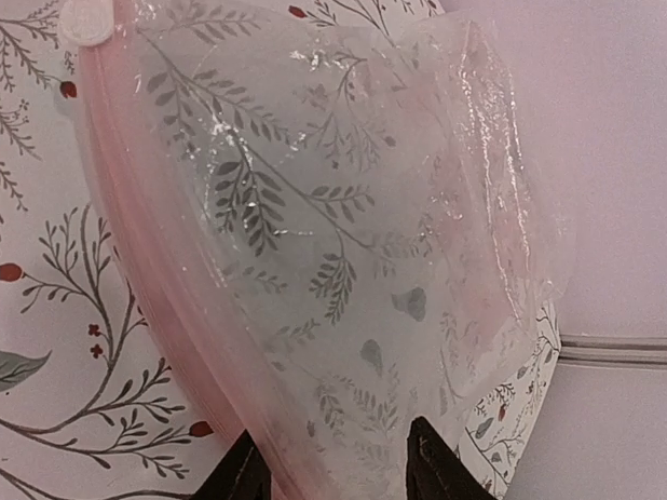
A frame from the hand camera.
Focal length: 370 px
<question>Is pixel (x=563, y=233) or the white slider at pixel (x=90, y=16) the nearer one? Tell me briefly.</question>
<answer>That's the white slider at pixel (x=90, y=16).</answer>
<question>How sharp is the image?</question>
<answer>Somewhat soft and grainy.</answer>
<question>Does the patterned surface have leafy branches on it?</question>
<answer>Yes, it does.</answer>
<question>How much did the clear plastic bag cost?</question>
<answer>The photo doesn't show what the bag cost, so I can't tell.</answer>
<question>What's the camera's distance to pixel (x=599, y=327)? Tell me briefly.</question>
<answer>Maybe 38.7 cm.</answer>
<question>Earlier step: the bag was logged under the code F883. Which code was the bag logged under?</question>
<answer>F883</answer>
